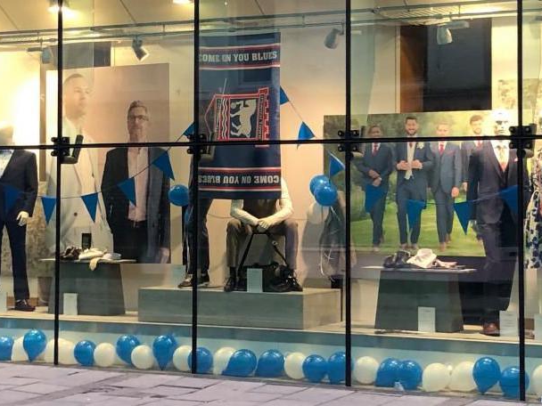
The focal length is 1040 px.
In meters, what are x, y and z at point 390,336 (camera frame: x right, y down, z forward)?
(1.06, 1.19, 9.29)

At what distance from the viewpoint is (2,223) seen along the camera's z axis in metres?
11.0

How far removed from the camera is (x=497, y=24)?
9049 millimetres

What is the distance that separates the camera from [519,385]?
8627 millimetres

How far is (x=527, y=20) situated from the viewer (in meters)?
8.85

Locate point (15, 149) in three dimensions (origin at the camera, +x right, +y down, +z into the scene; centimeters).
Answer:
(-263, -55, 1076)

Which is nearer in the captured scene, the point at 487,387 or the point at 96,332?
the point at 487,387

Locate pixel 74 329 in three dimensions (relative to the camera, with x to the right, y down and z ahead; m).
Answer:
(-1.98, 1.28, 10.54)

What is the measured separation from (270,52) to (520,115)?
246cm

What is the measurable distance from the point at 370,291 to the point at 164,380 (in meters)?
2.04

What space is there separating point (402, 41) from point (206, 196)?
2361 mm

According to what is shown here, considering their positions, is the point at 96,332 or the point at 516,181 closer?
the point at 516,181

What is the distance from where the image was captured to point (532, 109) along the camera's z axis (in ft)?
28.9

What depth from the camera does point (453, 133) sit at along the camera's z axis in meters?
9.11

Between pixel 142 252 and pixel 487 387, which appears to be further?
pixel 142 252

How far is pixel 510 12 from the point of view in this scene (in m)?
8.92

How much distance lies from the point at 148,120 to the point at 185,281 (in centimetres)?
163

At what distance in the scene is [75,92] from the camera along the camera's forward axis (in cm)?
1059

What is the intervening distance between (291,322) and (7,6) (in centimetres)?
457

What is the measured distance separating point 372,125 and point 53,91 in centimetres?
339

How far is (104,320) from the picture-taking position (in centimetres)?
1044
